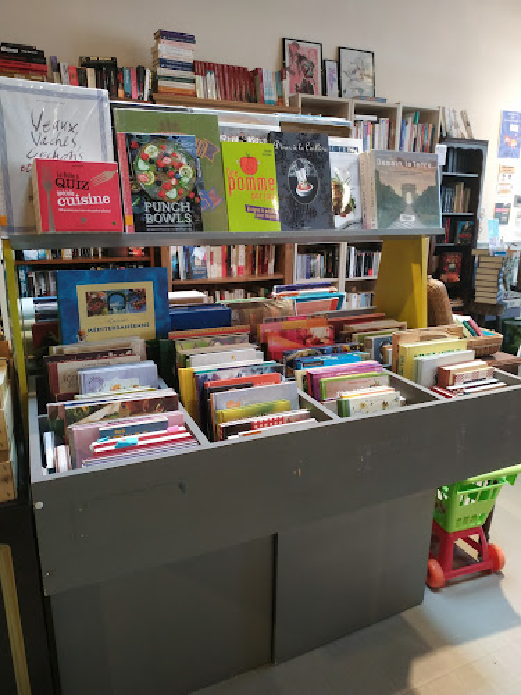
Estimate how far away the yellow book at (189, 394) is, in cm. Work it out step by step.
Edges: (190, 367), (196, 422)
Real span ≈ 14.2 cm
Span in the image = √((196 − 190)² + (422 − 367)²) = 55 px
Focal length ≈ 500 px
Depth = focal length × real span / span in the image = 500 × 14.2 / 55 = 129.1 cm
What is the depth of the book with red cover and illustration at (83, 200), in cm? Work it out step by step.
Edges: (32, 196), (121, 196)
Real span ≈ 20.1 cm
Span in the image = 121 − 32 = 89 px
Depth = focal length × real span / span in the image = 500 × 20.1 / 89 = 112.9 cm
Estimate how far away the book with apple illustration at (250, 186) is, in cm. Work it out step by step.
Edges: (247, 141), (254, 231)
Real span ≈ 24.5 cm
Span in the image = √((254 − 247)² + (231 − 141)²) = 90 px
Depth = focal length × real span / span in the image = 500 × 24.5 / 90 = 136.1 cm
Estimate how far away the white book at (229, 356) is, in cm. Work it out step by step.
Edges: (186, 360), (263, 353)
Real span ≈ 21.4 cm
Span in the image = √((263 − 186)² + (360 − 353)²) = 77 px
Depth = focal length × real span / span in the image = 500 × 21.4 / 77 = 139.0 cm
